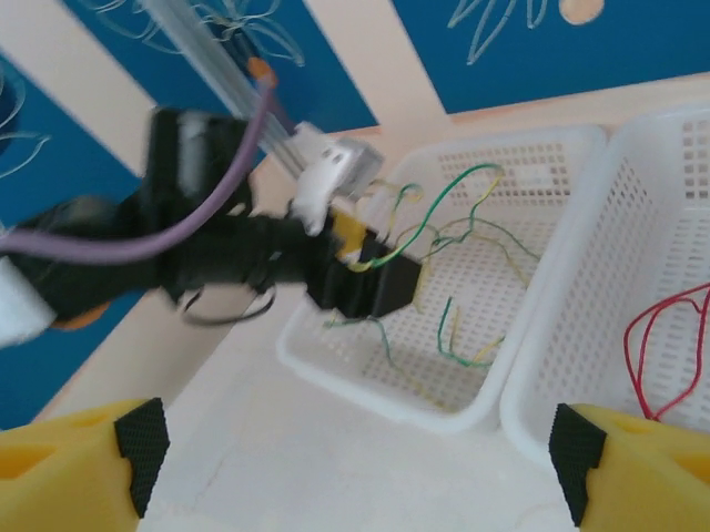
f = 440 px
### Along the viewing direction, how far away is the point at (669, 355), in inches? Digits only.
13.8

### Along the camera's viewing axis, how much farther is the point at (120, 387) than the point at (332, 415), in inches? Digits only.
8.4

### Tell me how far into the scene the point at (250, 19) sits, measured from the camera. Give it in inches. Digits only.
25.0

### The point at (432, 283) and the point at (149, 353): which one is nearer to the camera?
point at (432, 283)

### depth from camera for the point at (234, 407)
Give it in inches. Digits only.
24.3

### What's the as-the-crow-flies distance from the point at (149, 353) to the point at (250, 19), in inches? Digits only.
22.2

